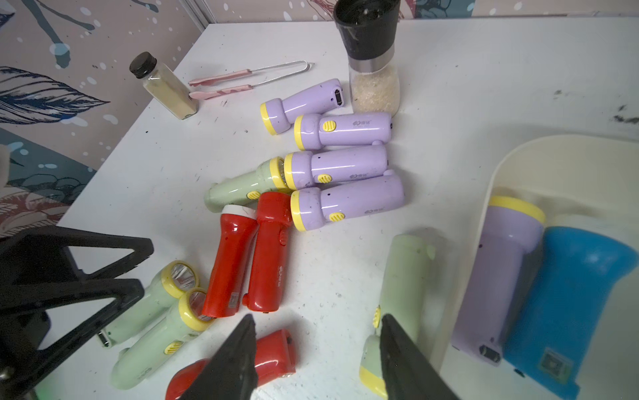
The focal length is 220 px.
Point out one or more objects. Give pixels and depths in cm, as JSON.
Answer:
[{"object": "green torch", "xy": [404, 277], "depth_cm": 19.5}, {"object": "lilac torch", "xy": [501, 270], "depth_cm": 17.4}, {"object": "blue torch", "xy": [566, 305], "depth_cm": 15.7}]

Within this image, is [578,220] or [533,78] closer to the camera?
[578,220]

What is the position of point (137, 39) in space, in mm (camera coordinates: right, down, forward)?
(-419, -342, 520)

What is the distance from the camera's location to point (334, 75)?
37.0 centimetres

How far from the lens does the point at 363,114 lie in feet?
0.888

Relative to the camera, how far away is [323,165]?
0.867ft

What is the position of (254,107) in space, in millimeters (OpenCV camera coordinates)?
(-113, -150, 401)

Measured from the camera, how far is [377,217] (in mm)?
259

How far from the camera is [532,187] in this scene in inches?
8.30

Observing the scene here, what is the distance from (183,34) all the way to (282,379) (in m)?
0.755

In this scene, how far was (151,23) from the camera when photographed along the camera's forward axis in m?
0.533

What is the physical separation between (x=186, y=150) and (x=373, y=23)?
366 mm

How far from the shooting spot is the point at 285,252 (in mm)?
256

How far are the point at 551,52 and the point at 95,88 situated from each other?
0.798 metres

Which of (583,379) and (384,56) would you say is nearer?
(583,379)

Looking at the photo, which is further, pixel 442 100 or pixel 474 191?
pixel 442 100

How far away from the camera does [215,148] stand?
1.278 feet

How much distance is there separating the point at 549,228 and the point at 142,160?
0.600 m
